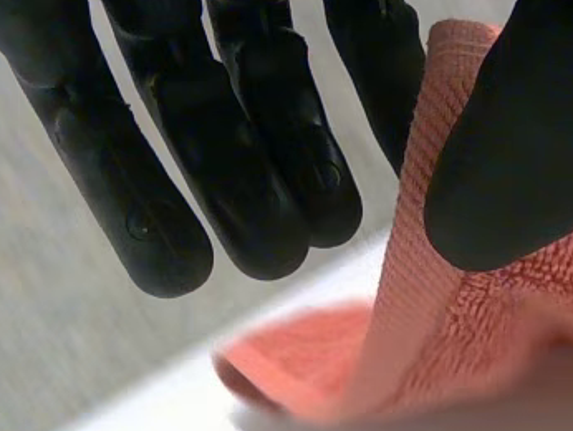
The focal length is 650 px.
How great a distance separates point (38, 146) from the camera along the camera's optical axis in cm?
60.8

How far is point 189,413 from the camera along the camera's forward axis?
19.16 inches

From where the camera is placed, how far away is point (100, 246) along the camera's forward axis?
0.623m

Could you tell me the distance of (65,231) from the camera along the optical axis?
2.017ft

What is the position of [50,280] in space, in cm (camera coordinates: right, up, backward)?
(-21.5, -6.1, -61.1)

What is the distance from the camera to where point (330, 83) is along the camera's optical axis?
68.5cm

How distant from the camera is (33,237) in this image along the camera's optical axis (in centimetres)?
60.7

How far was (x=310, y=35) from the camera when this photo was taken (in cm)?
67.8

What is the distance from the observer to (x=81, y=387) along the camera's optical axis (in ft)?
2.034

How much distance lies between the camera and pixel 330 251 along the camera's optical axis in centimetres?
69.1

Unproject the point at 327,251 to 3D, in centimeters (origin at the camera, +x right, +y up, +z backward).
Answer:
(4.4, -3.8, -69.0)

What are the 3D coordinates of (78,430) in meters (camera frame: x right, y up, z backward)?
(-0.191, -0.198, -0.596)
